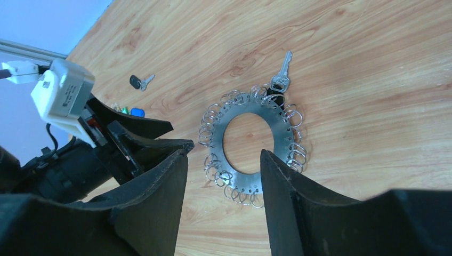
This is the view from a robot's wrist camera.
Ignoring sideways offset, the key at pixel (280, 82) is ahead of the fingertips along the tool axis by 15 cm.
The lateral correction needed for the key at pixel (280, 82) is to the right.
